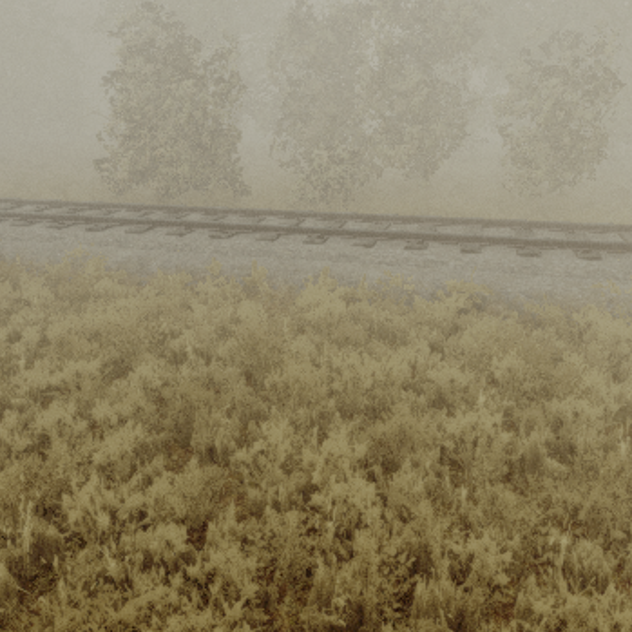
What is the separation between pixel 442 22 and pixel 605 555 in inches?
657

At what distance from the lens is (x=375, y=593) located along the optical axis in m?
4.14

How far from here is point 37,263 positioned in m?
11.3

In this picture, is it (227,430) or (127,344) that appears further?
(127,344)

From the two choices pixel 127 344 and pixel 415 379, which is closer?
pixel 415 379

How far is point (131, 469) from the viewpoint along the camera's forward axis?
5925 millimetres

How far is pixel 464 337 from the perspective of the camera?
763 cm

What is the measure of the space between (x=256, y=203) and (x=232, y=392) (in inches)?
424

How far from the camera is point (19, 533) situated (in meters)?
4.95

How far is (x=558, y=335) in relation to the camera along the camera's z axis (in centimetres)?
810

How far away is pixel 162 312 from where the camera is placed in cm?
887

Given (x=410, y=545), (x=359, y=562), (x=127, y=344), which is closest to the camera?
(x=359, y=562)

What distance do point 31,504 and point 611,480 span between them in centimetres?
444

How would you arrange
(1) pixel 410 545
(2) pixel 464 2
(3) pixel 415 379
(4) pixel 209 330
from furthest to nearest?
(2) pixel 464 2, (4) pixel 209 330, (3) pixel 415 379, (1) pixel 410 545

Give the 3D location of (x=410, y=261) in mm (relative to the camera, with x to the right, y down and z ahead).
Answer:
(1673, -1016, 10189)

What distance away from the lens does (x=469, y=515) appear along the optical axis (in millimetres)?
4690

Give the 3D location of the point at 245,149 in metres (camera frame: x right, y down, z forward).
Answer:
(-4.08, -9.75, 32.50)

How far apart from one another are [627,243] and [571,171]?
563cm

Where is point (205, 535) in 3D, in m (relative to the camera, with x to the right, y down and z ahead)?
(-0.89, 1.73, 5.10)

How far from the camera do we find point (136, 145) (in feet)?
54.8

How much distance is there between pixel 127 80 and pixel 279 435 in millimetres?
15770

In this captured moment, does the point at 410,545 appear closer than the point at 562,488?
Yes

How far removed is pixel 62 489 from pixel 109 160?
48.6 feet
